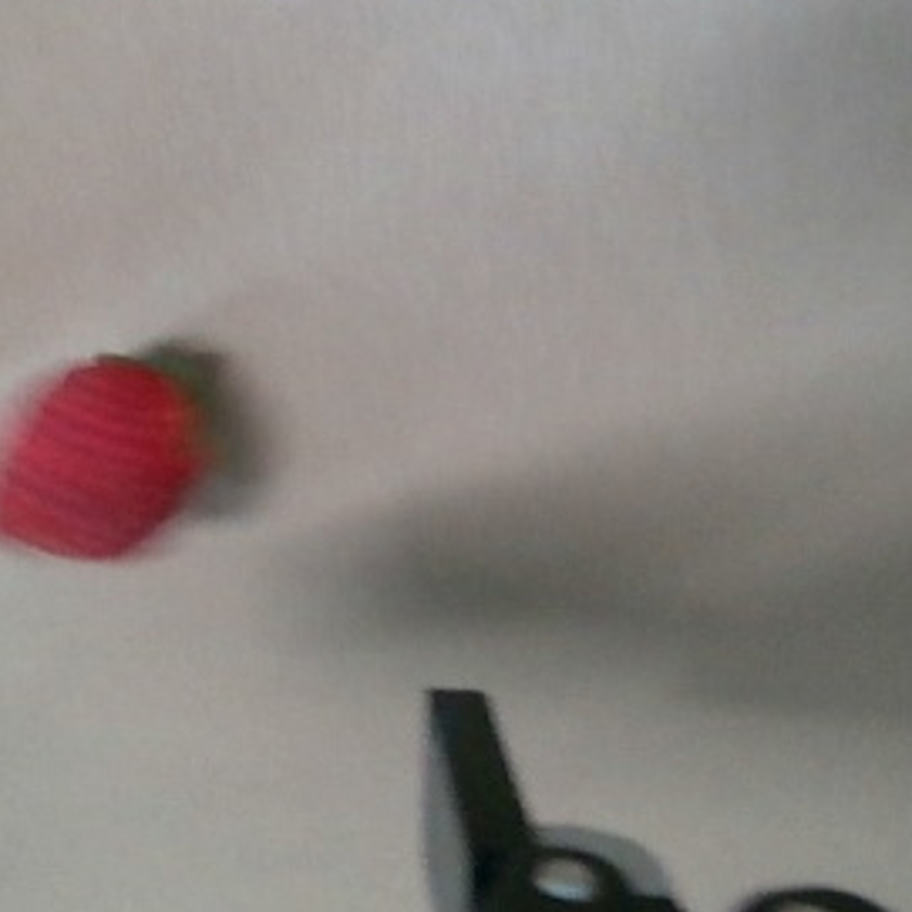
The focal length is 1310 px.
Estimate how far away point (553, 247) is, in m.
0.178
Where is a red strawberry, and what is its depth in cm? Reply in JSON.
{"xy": [109, 449], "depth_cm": 20.2}
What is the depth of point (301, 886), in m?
0.235
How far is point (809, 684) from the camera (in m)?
0.176
